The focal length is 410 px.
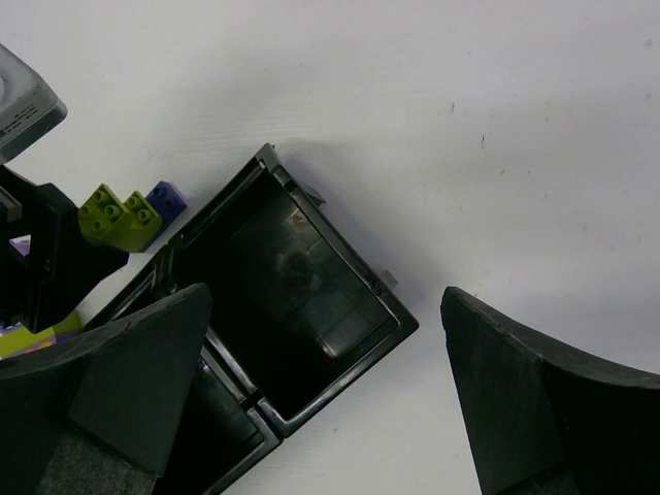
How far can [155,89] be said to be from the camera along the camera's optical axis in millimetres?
373

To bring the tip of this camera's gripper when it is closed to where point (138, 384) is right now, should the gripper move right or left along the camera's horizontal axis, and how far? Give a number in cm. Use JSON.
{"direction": "left", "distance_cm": 4.4}

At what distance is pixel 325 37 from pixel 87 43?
0.237m

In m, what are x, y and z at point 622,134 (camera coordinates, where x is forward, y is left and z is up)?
(0.299, -0.212, 0.082)

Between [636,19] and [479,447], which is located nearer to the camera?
[479,447]

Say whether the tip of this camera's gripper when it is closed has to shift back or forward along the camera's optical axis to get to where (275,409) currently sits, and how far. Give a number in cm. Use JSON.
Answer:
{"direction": "forward", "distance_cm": 12.0}

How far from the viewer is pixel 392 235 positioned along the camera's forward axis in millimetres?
332

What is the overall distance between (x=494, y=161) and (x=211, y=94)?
25.0 cm

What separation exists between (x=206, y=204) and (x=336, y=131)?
123 mm

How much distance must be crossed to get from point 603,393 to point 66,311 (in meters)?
0.291

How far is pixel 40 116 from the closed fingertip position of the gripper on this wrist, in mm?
153

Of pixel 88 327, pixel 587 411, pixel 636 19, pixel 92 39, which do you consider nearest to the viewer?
pixel 587 411

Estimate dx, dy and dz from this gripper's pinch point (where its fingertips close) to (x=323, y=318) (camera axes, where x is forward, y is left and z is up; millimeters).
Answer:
(192, 7, -43)

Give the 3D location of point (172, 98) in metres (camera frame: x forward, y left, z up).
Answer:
(0.370, 0.152, 0.135)

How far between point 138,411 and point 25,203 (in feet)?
0.573

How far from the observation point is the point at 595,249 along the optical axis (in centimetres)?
30.3

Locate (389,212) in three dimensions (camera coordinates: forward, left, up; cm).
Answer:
(33.2, -4.2, 2.6)

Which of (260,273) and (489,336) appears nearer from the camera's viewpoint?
(489,336)

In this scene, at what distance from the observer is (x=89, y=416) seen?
0.080 m

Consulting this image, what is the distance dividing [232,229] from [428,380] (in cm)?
20.5

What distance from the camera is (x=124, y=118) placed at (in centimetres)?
37.9

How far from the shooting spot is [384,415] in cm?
33.3

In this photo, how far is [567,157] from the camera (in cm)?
30.6

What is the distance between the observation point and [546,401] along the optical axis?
75mm

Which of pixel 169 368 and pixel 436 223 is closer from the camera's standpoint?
pixel 169 368

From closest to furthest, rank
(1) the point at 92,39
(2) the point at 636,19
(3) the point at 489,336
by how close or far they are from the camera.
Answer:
(3) the point at 489,336 < (2) the point at 636,19 < (1) the point at 92,39

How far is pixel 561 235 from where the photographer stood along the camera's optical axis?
307 mm
